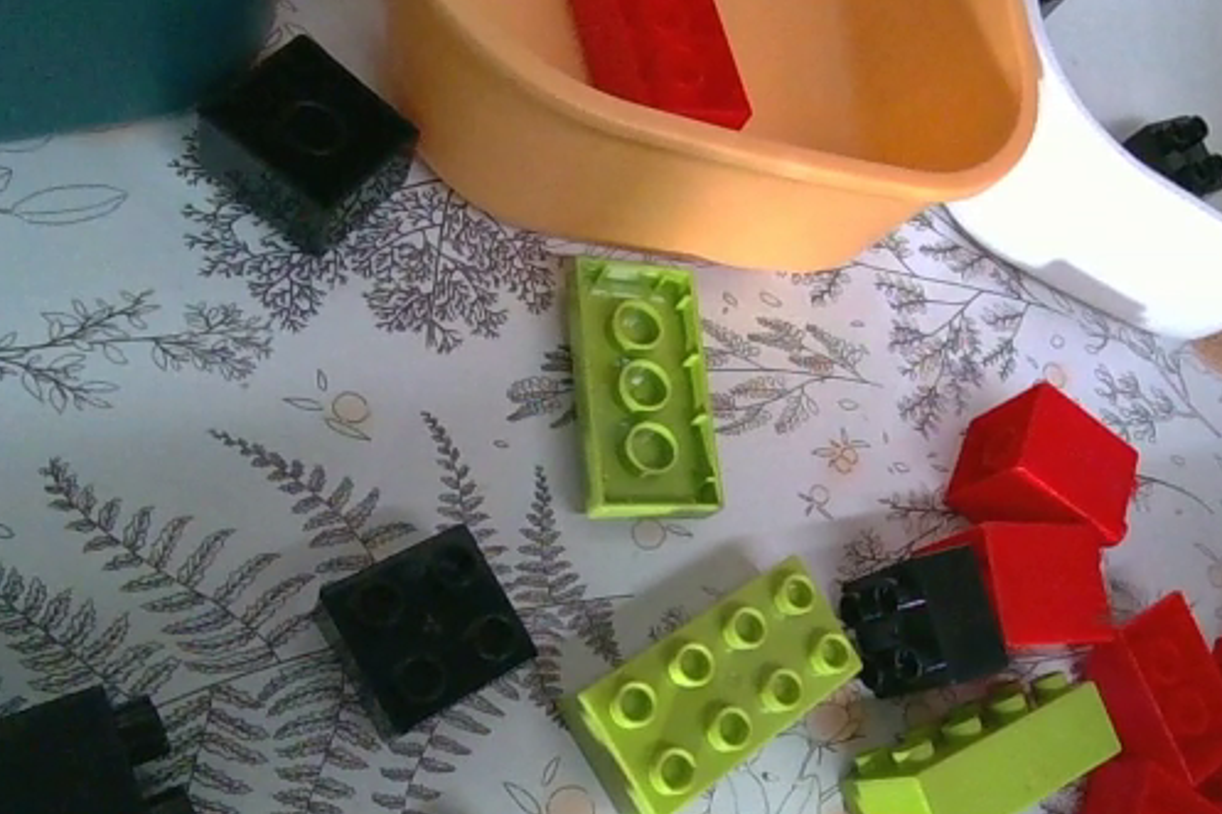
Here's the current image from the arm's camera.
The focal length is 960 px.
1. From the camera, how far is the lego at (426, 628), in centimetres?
I'd say 18.4 cm.
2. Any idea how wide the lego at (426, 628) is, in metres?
0.033 m, roughly.
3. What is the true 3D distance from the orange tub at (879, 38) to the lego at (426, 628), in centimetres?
That's roughly 22.6 cm.
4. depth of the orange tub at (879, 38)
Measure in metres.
0.292 m, roughly.
